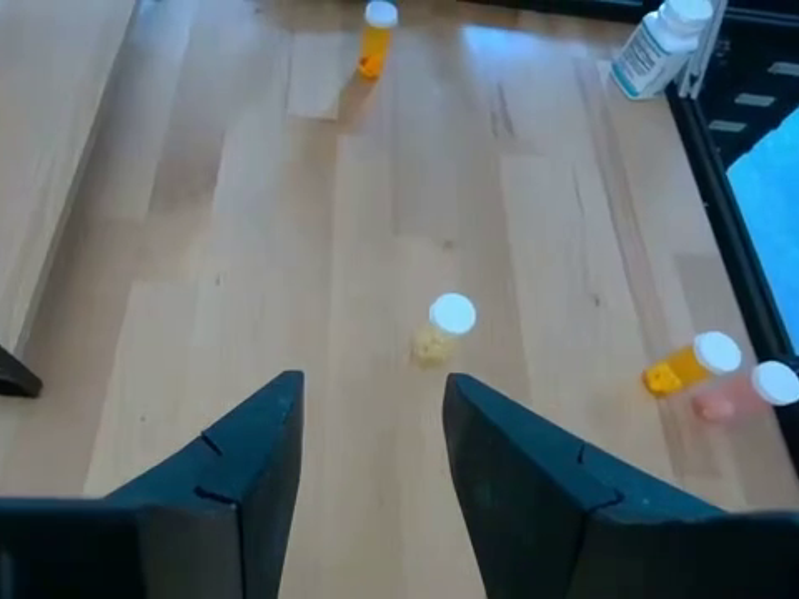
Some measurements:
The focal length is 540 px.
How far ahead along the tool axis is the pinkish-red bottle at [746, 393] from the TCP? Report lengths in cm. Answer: ~21.2 cm
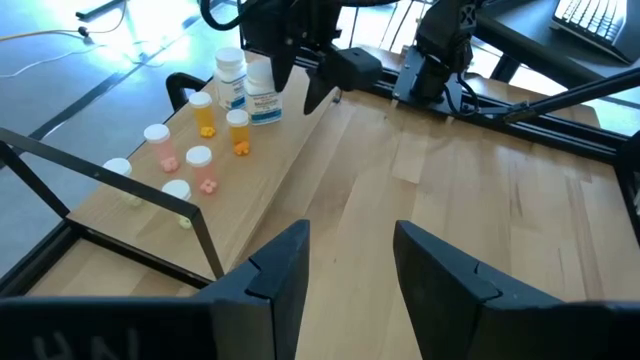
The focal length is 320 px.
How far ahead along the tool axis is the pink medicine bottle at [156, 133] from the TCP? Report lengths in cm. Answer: ~26.9 cm
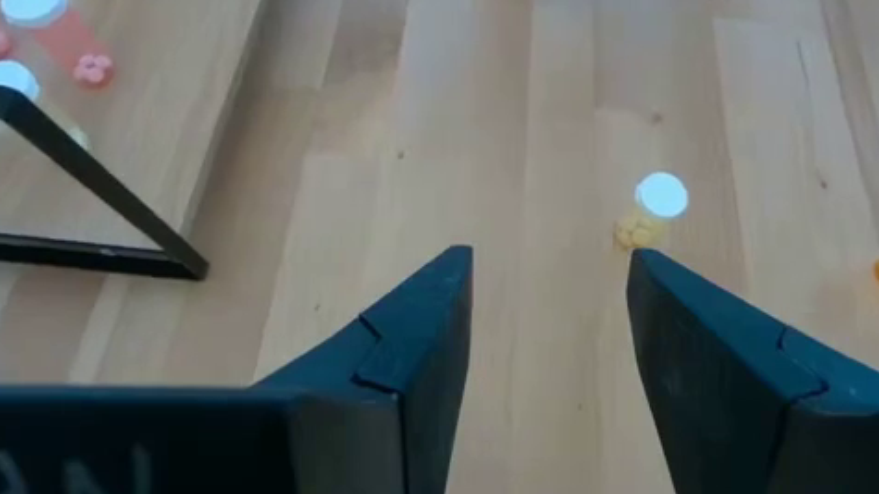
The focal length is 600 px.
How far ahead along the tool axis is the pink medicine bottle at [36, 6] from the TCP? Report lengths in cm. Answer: ~20.0 cm
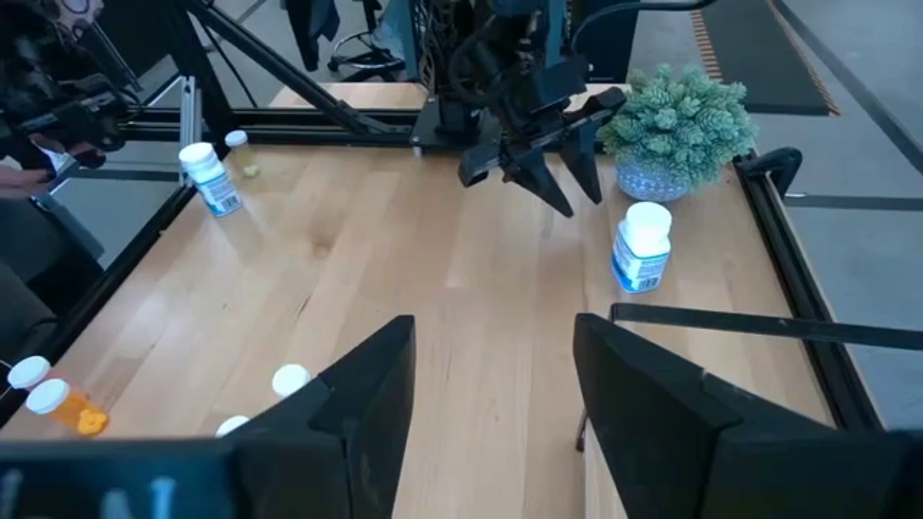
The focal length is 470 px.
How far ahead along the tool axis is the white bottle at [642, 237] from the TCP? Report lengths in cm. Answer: ~31.1 cm
